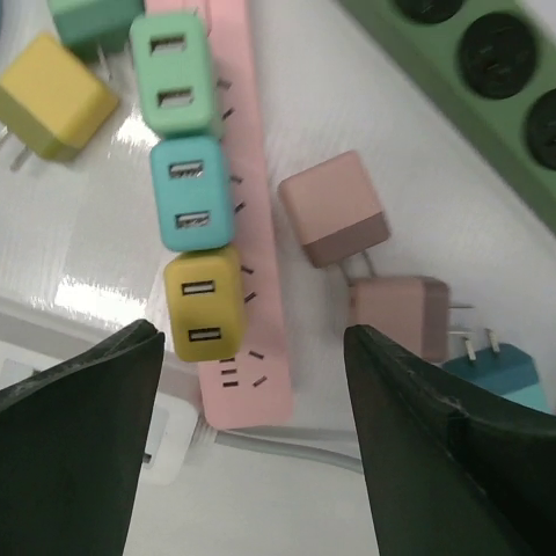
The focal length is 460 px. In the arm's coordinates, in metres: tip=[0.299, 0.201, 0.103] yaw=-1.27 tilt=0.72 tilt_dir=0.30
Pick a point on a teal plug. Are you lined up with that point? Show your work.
Teal plug: at (174, 64)
Where the gripper would land if lowered straight down: (254, 293)
Gap right in the picture: about -0.028 m
Gap up in the picture: about 0.089 m
Picture right, in the arm's axes = (cos(yaw), sin(yaw)) = (cos(-1.27), sin(-1.27)) = (0.296, -0.955)
Picture up, in the arm's axes = (-sin(yaw), cos(yaw)) = (0.955, 0.296)
Move = gap right * picture right + gap up * picture up = -0.028 * (0.296, -0.955) + 0.089 * (0.955, 0.296) = (0.077, 0.053) m
Target = tip + move = (0.299, 0.201) + (0.077, 0.053) = (0.376, 0.254) m
Distance to move = sqrt(0.077^2 + 0.053^2) = 0.093 m
Lined up (within 0.02 m)? 0.093 >= 0.02, so no
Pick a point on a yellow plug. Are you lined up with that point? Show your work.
Yellow plug: at (202, 278)
Where the gripper would land if lowered straight down: (254, 293)
Gap right in the picture: about -0.019 m
Gap up in the picture: about 0.014 m
Picture right, in the arm's axes = (cos(yaw), sin(yaw)) = (cos(-1.27), sin(-1.27)) = (0.296, -0.955)
Picture up, in the arm's axes = (-sin(yaw), cos(yaw)) = (0.955, 0.296)
Move = gap right * picture right + gap up * picture up = -0.019 * (0.296, -0.955) + 0.014 * (0.955, 0.296) = (0.008, 0.022) m
Target = tip + move = (0.299, 0.201) + (0.008, 0.022) = (0.307, 0.223) m
Distance to move = sqrt(0.008^2 + 0.022^2) = 0.023 m
Lined up (within 0.02 m)? 0.023 >= 0.02, so no
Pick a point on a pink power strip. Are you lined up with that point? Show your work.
Pink power strip: at (246, 388)
Where the gripper would land if lowered straight down: (254, 293)
Gap right in the picture: about -0.004 m
Gap up in the picture: about -0.047 m
Picture right, in the arm's axes = (cos(yaw), sin(yaw)) = (cos(-1.27), sin(-1.27)) = (0.296, -0.955)
Picture up, in the arm's axes = (-sin(yaw), cos(yaw)) = (0.955, 0.296)
Move = gap right * picture right + gap up * picture up = -0.004 * (0.296, -0.955) + (-0.047) * (0.955, 0.296) = (-0.046, -0.010) m
Target = tip + move = (0.299, 0.201) + (-0.046, -0.010) = (0.253, 0.191) m
Distance to move = sqrt((-0.046)^2 + (-0.010)^2) = 0.047 m
Lined up (within 0.02 m)? 0.047 >= 0.02, so no
